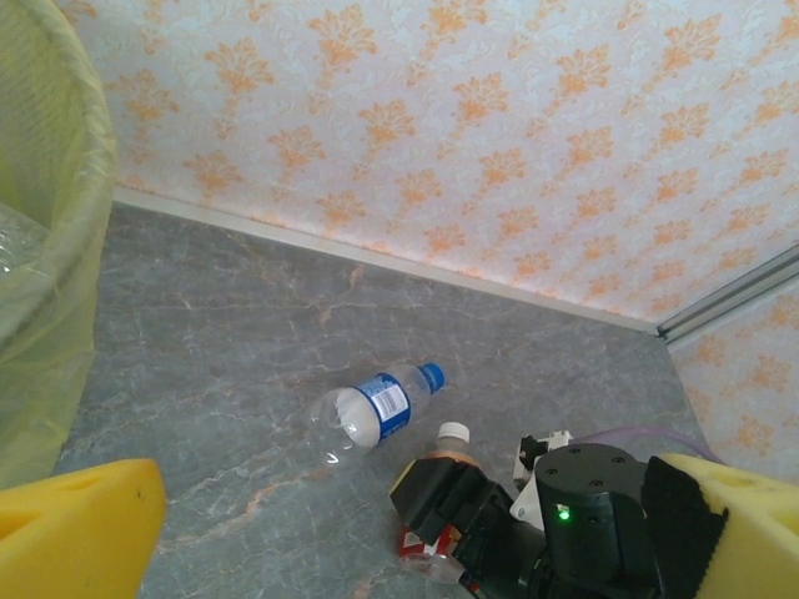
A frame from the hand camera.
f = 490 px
Prompt: Along the approach direction, how far must the gripper still advance to reach the bottle at (x=356, y=417)?
Response: 0.259 meters

Prompt: How far must I push the gripper forward so the fingertips line up with the blue cap at (x=433, y=374)?
Response: 0.350 meters

Prompt: Which way should the end effector shift to line up with the blue cap at (x=433, y=374), left or right?
Response: right

Prompt: Left of the end effector or right of it, where's the white cap at (x=451, y=429)?
Response: right

Prompt: Estimate the straight-line distance from the gripper tips to the blue label.
Response: 0.348 meters

Prompt: How far must you still advance to be level with the white cap at (x=451, y=429)?
Response: 0.309 meters

